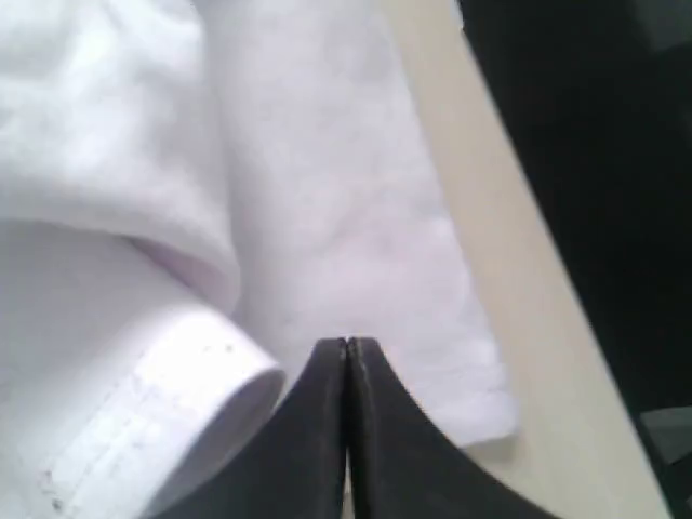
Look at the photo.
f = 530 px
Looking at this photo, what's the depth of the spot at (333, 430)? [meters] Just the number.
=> 0.080
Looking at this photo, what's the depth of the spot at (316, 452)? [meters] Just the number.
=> 0.073
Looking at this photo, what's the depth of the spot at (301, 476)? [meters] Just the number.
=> 0.067
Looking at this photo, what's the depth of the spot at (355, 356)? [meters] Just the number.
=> 0.104
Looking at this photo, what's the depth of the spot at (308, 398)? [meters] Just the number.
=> 0.089
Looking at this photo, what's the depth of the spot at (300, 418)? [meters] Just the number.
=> 0.082
